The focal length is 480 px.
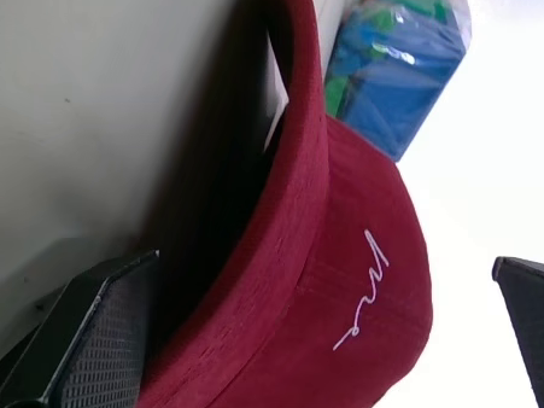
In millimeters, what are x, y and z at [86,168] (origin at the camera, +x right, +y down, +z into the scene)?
(-34, -7, 85)

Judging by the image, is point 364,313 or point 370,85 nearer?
point 364,313

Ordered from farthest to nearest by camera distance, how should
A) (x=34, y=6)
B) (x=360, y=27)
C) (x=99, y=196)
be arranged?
(x=360, y=27) → (x=99, y=196) → (x=34, y=6)

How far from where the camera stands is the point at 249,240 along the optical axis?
0.309ft

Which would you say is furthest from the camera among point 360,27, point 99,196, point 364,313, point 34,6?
point 360,27

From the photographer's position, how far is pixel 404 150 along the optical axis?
42.3cm

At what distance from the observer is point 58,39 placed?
6.9 centimetres

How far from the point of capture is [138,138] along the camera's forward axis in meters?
0.10

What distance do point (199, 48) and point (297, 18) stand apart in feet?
0.08

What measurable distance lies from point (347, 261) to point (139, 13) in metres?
0.13

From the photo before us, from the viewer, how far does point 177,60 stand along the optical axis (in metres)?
0.10

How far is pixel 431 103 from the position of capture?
391 millimetres

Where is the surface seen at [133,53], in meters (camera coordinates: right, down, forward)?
(-0.026, -0.028, 0.087)

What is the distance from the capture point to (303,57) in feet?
0.34

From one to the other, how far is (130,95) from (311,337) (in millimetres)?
128

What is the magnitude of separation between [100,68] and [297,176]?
43mm

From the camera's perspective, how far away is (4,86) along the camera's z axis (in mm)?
63

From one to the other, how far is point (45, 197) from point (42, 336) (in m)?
0.03

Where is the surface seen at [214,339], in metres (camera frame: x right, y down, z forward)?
(-0.011, 0.027, 0.092)

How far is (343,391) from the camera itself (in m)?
0.21

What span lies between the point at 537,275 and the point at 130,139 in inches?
3.19

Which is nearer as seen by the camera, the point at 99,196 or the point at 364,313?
the point at 99,196

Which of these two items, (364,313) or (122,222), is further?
(364,313)
